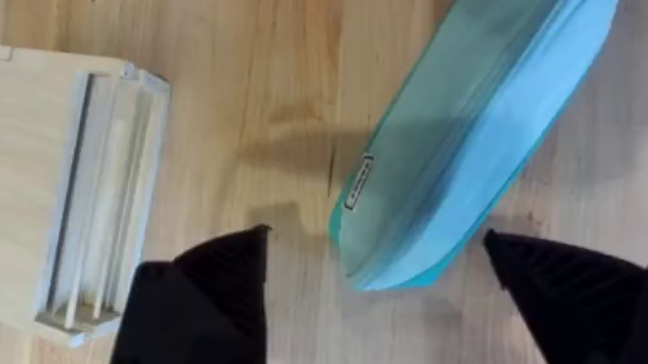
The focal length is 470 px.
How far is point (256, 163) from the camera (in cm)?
33.4
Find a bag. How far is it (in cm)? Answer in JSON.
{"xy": [466, 149], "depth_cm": 20.7}
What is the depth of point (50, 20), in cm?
37.3
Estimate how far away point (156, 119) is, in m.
0.342
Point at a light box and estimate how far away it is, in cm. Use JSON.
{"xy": [60, 192], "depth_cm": 30.8}
